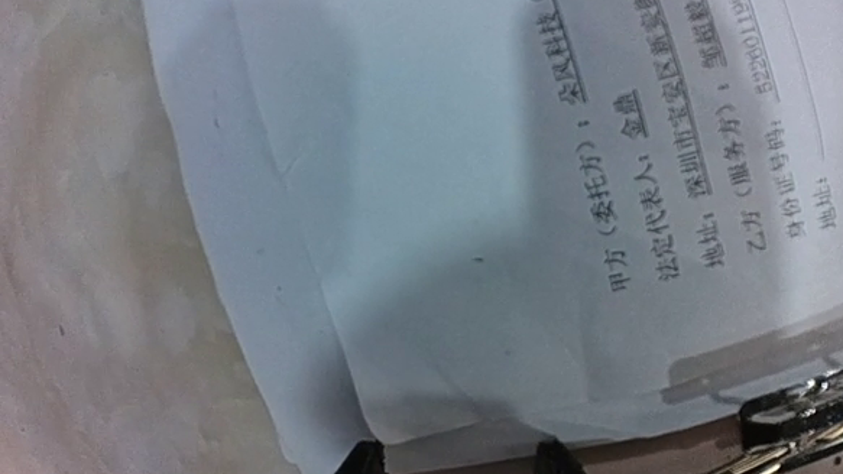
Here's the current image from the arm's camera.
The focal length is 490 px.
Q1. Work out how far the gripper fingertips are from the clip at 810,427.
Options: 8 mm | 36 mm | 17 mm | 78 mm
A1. 78 mm

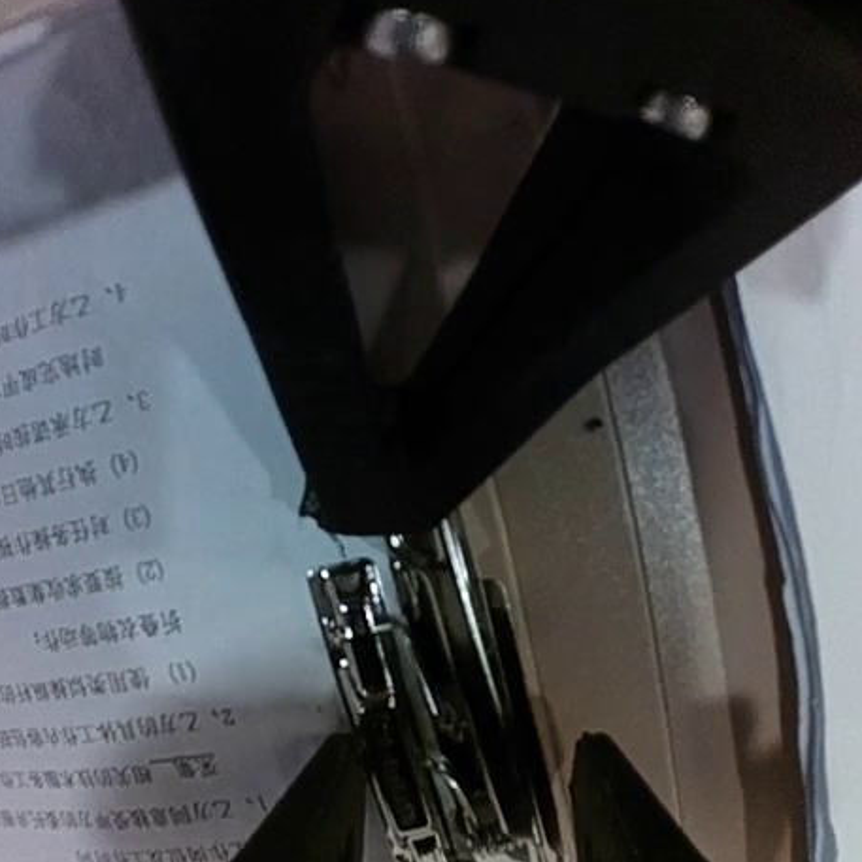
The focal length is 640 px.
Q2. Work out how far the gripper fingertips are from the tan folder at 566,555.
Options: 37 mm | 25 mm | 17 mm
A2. 37 mm

